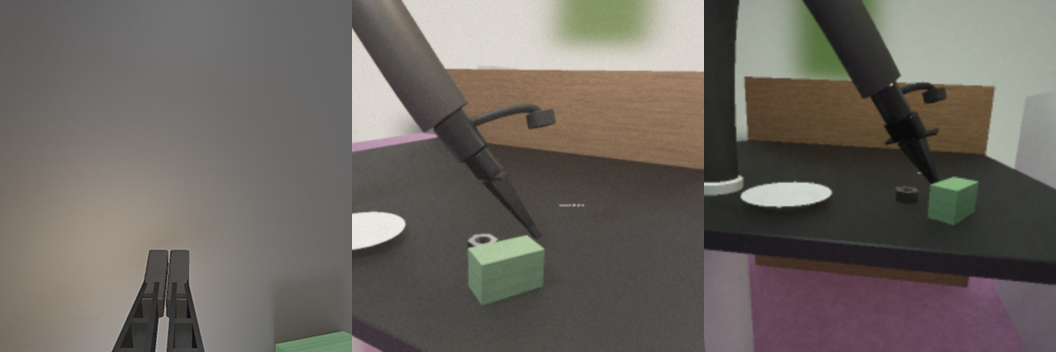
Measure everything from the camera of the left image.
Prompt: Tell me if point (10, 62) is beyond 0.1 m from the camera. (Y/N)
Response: Y.

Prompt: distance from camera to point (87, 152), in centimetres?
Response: 18 cm.

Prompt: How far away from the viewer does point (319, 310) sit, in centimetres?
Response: 19 cm.

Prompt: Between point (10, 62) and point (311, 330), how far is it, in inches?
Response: 8 in.

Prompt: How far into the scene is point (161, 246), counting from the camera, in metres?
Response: 0.18 m.

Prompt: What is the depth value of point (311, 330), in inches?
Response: 7 in.

